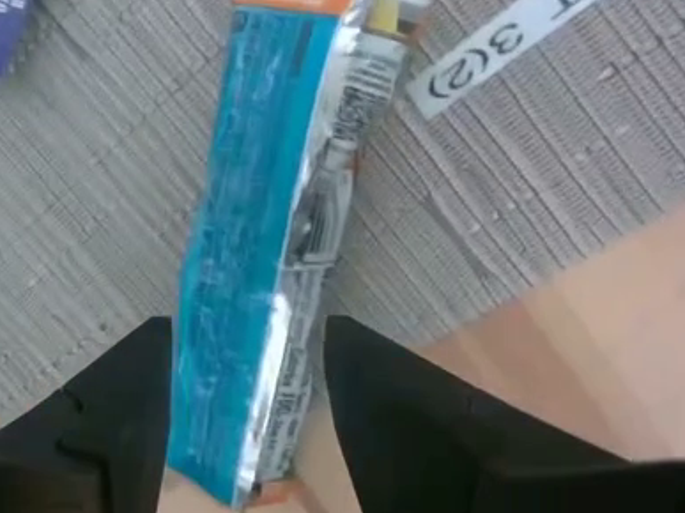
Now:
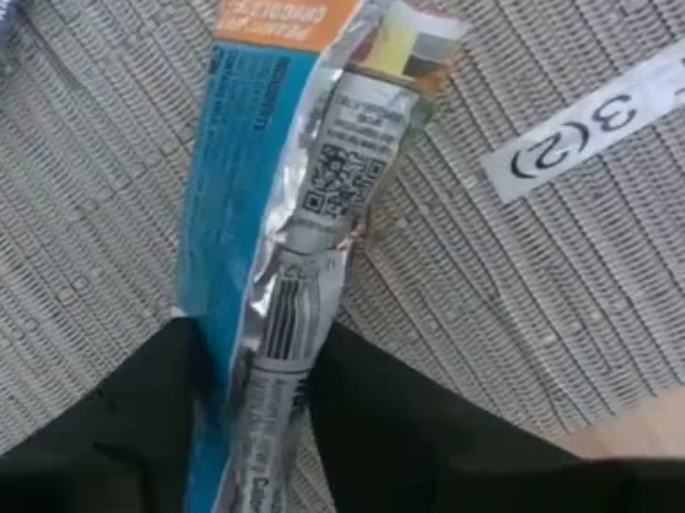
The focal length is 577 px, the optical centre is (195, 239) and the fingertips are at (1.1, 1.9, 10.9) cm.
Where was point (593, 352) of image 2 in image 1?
[511, 236]
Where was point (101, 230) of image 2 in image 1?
[114, 171]
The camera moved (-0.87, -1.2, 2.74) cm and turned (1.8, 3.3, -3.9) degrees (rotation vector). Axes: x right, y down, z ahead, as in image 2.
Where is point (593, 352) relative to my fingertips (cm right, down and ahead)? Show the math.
Same point in image 1: (511, 236)
Lens distortion: small
Corrected for the turn = (511, 236) rotated by (-1.8, -3.3, 3.9) degrees = (468, 274)
Disparity in x = 468 - 593 = -125 px
Pixels from centre = 468 - 195 = 273 px
Depth = (focal length * move right - pixels from centre * move ahead) / disparity = (577 * (-0.87) - 273 * 2.74) / (-125) = (-501.99 - 748.02) / (-125) = -1250.01 / (-125) = 10.0 cm
Right of the camera = (x - centre x) * depth / focal length = (593 - 195) * 10.0 / 577 = 6.9 cm
Down from the camera = (y - centre y) * depth / focal length = (352 - 239) * 10.0 / 577 = 2.0 cm
Offset = (right, down, depth) - fingertips = (6.9, 2.0, 10.0) - (1.1, 1.9, 10.9) = (5.8, 0.1, -0.9) cm
Between the fingers? no
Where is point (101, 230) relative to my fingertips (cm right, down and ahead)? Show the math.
Same point in image 1: (114, 171)
Lens distortion: small
Corrected for the turn = (114, 171) rotated by (-1.8, -3.3, 3.9) degrees = (84, 182)
Disparity in y = 182 - 230 = -48 px
Pixels from centre = 182 - 239 = -57 px
Depth = (focal length * move down - pixels from centre * move ahead) / disparity = (577 * (-1.2) - (-57) * 2.74) / (-48) = (-692.4 - (-156.18)) / (-48) = -536.22 / (-48) = 11.2 cm
Right of the camera = (x - centre x) * depth / focal length = (101 - 195) * 11.2 / 577 = -1.8 cm
Down from the camera = (y - centre y) * depth / focal length = (230 - 239) * 11.2 / 577 = -0.2 cm
Offset = (right, down, depth) - fingertips = (-1.8, -0.2, 11.2) - (1.1, 1.9, 10.9) = (-2.9, -2.1, 0.3) cm
Between the fingers? maybe
